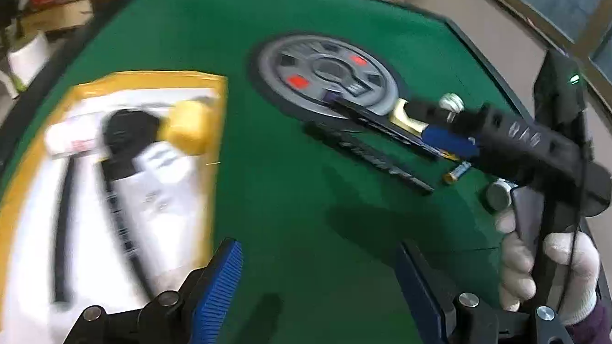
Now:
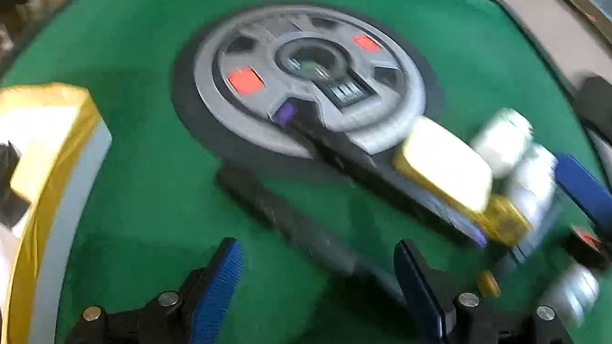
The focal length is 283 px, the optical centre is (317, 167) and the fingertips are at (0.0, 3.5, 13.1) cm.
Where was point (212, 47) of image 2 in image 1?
[269, 61]
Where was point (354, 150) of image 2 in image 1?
[372, 115]
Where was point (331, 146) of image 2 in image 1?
[360, 113]
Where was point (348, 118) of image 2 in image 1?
[361, 101]
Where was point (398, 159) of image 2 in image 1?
[391, 117]
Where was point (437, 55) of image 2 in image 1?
[403, 65]
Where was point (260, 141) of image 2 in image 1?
[320, 111]
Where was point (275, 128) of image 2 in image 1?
[324, 105]
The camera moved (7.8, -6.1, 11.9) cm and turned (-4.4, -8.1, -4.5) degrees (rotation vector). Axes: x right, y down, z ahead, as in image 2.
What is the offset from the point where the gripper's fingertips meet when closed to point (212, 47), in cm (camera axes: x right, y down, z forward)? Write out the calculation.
Same point in image 1: (269, 61)
Lens distortion: too large to triangulate
Estimated depth ≈ 19.1 cm
Right of the camera ≈ -8.0 cm
Down from the camera ≈ -9.2 cm
From the fingertips = (right, down, depth) − fingertips = (-8.0, -9.2, 19.1) − (0.0, 3.5, 13.1) = (-8.0, -12.7, 6.0) cm
Is that point where the fingertips would close? no
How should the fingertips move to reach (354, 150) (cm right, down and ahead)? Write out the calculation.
Same point in image 1: (372, 115)
Lens distortion: small
With the camera's turn undone = (372, 115) rotated by (4.4, 8.1, 4.5) degrees = (421, 96)
Parallax in x = 421 − 354 = 67 px
Pixels from centre = 421 − 317 = 104 px
Depth = (focal length × move right − pixels from centre × move ahead) / parallax = (283 × 7.8 − 104 × 11.9) / 67 = (2207.4 − 1237.6) / 67 = 969.8 / 67 = 14.5 cm
Right of the camera = (x − centre x) × depth / focal length = (354 − 317) × 14.5 / 283 = 1.9 cm
Down from the camera = (y − centre y) × depth / focal length = (150 − 167) × 14.5 / 283 = -0.9 cm
From the fingertips = (right, down, depth) − fingertips = (1.9, -0.9, 14.5) − (0.0, 3.5, 13.1) = (1.9, -4.4, 1.4) cm
Is that point where the fingertips would close? no
